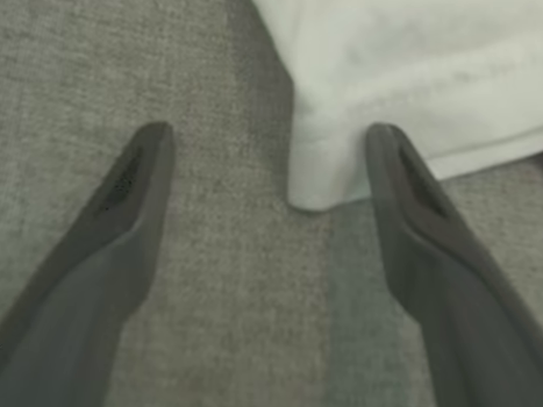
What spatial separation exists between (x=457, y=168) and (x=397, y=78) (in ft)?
0.069

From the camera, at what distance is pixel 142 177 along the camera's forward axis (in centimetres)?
8.5

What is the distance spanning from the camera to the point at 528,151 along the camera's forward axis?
11.2 cm

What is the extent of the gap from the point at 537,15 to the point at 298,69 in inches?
2.05

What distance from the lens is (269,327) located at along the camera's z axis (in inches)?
3.69

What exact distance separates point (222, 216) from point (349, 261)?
0.076 feet

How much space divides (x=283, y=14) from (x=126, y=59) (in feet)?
0.097

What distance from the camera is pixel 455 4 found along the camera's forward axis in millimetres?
105

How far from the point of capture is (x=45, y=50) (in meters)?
0.091

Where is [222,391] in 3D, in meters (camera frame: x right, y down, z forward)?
(-0.007, 0.028, 0.090)

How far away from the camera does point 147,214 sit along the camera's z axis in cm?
8.3

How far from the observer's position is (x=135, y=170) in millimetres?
87

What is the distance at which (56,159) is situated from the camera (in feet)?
0.290

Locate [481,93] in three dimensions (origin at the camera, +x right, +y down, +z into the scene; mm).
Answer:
(40, -21, 107)

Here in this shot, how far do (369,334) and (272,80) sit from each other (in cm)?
4.7

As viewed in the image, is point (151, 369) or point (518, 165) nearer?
point (151, 369)

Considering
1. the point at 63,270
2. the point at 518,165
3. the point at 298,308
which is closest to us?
the point at 63,270

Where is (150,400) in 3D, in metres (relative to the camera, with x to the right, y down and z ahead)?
(-0.017, 0.028, 0.086)

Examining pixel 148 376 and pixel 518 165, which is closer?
pixel 148 376

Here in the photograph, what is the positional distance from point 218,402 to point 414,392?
1.30 inches

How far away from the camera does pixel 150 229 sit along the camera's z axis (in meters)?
0.084

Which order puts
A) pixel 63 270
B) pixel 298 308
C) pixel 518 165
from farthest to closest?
1. pixel 518 165
2. pixel 298 308
3. pixel 63 270
